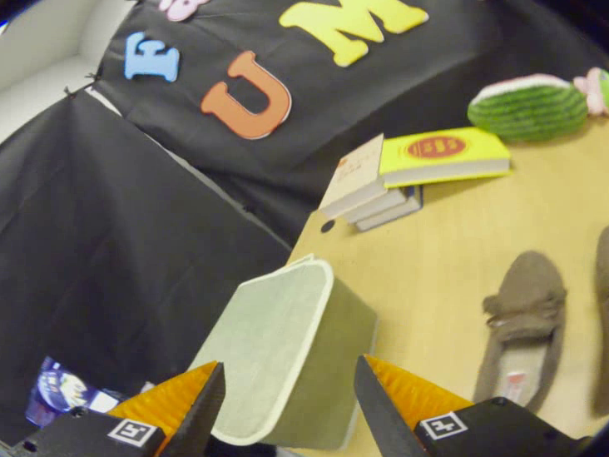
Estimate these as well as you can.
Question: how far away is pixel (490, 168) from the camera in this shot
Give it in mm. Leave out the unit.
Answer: 426

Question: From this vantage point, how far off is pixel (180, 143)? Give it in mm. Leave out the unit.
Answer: 965

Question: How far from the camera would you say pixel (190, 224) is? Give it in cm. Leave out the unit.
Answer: 103.5

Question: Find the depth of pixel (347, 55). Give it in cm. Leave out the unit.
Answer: 61.4

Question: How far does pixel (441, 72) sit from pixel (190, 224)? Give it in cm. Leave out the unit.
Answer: 110.2

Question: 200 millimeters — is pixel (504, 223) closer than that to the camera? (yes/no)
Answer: No

